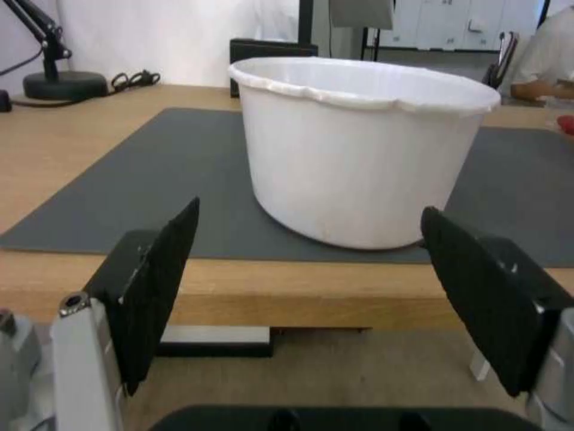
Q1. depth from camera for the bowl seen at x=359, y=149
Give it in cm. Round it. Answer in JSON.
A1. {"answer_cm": 19}

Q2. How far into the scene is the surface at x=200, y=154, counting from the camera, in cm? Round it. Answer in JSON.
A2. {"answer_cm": 38}

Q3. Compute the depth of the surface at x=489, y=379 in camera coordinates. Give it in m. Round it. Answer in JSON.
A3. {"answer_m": 1.14}

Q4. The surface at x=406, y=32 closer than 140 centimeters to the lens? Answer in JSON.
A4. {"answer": false}

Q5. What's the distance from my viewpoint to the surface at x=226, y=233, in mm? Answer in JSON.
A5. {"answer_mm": 245}

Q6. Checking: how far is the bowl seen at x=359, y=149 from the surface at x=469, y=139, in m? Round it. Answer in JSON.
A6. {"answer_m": 0.09}

